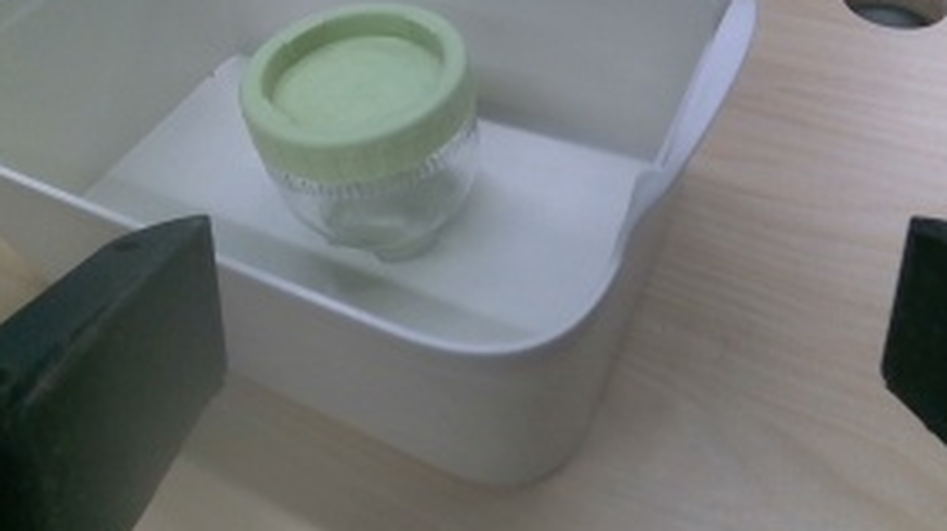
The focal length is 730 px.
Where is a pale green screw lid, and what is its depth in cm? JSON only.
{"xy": [354, 89], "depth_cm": 25.3}
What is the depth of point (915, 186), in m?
0.295
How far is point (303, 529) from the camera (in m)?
0.227
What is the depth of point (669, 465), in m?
0.230
